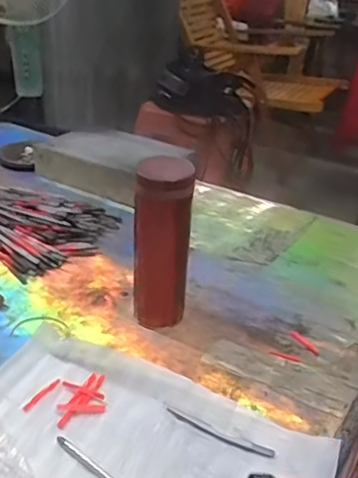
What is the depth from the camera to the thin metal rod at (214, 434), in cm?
49.2
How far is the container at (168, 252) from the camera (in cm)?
59.5
